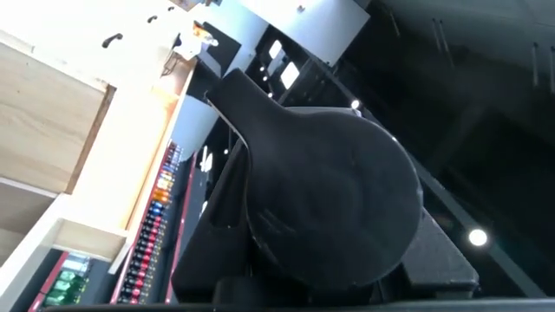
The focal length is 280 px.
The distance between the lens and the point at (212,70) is 79in.
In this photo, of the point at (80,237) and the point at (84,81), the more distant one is the point at (80,237).
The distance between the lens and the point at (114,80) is 21in.
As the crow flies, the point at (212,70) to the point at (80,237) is 60in.
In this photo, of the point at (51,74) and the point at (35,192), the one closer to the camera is the point at (51,74).
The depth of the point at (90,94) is 21in.
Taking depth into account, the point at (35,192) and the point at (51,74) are 11in apart.
